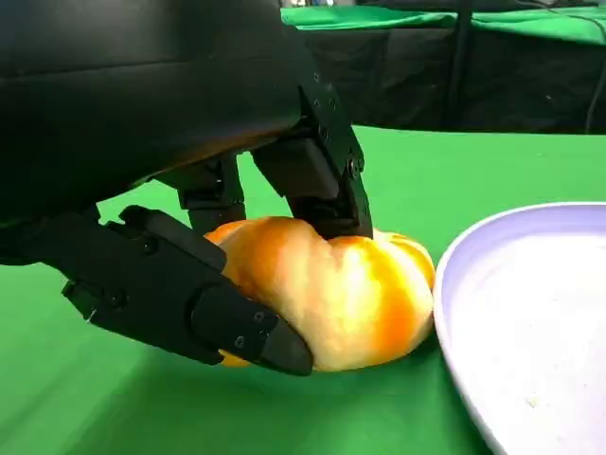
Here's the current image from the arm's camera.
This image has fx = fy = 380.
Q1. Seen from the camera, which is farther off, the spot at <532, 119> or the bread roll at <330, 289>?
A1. spot at <532, 119>

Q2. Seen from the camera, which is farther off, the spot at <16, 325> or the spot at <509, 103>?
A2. spot at <509, 103>

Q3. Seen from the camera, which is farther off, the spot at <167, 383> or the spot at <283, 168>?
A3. spot at <167, 383>

